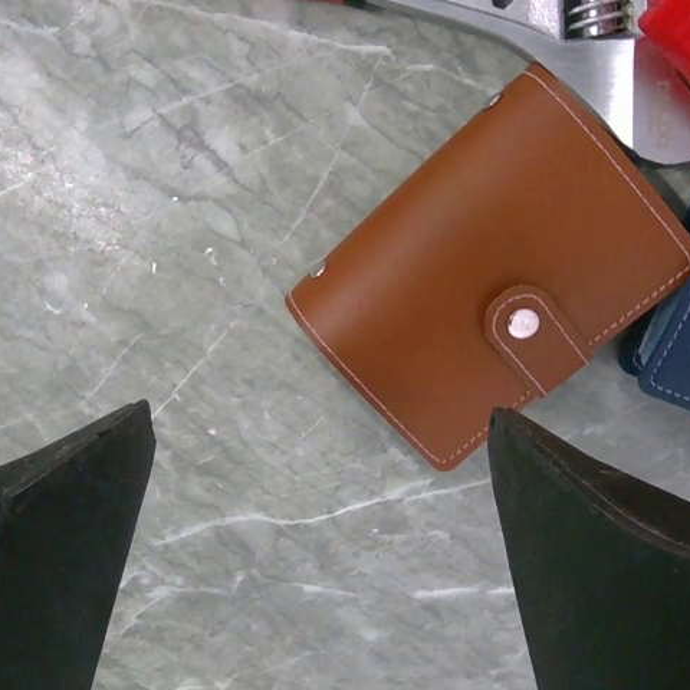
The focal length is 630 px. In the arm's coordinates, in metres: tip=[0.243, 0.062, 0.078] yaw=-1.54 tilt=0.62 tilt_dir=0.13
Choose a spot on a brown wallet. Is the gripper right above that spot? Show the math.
Brown wallet: at (525, 245)
Spot straight below the gripper: (334, 362)
Gap right in the image ≈ 0.057 m
Gap up in the image ≈ 0.037 m
Image right, in the arm's axes = (cos(yaw), sin(yaw)) = (cos(-1.54), sin(-1.54)) = (0.031, -1.000)
Image up, in the arm's axes = (-sin(yaw), cos(yaw)) = (1.000, 0.031)
Move = gap right × image right + gap up × image up = 0.057 × (0.031, -1.000) + 0.037 × (1.000, 0.031) = (0.039, -0.056) m
New position = tip + move = (0.243, 0.062) + (0.039, -0.056) = (0.282, 0.006) m
Distance to move = √(0.039² + (-0.056)²) = 0.068 m
Lined up (within 0.02 m)? 0.068 ≥ 0.02, so no
